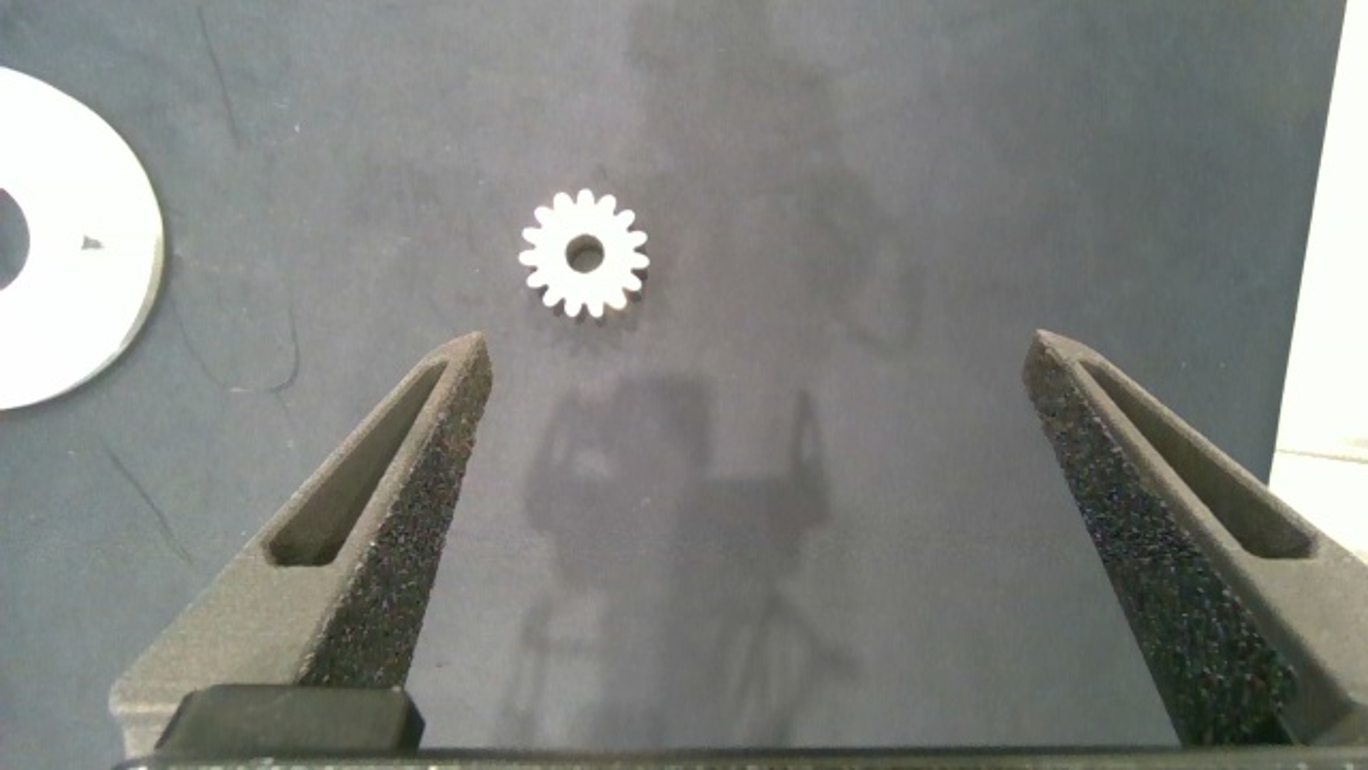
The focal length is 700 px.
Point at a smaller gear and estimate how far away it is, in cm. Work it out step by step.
Location: (582, 257)
Opposite edges: (532, 245), (646, 264)
Size in pixels = sqrt((646 - 532)^2 + (264 - 245)^2) = 116 px
Actual size ≈ 4.5 cm
Depth = focal length * actual size / size in pixels = 700 * 4.5 / 116 = 27.2 cm
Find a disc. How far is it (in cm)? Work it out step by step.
Location: (78, 298)
Opposite edges: (81, 105), (81, 383)
Size in pixels = 383 - 105 = 278 px
Actual size ≈ 11.3 cm
Depth = focal length * actual size / size in pixels = 700 * 11.3 / 278 = 28.5 cm
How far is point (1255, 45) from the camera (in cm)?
33.2
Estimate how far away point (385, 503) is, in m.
0.086
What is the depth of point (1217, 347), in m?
0.333
